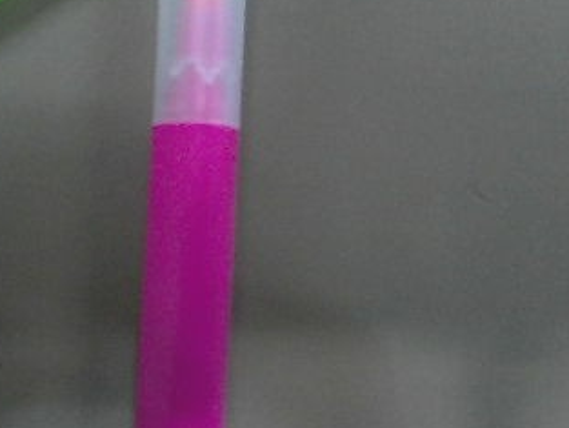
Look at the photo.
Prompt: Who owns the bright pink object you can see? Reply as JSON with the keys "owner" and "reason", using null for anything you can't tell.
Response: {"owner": null, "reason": "The photo doesn't show who owns it."}

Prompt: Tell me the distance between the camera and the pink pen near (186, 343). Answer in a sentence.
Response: I'd estimate 14.3 cm.

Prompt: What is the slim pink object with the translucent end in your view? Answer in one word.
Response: Pen

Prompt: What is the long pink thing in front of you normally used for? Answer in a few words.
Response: Writing or drawing

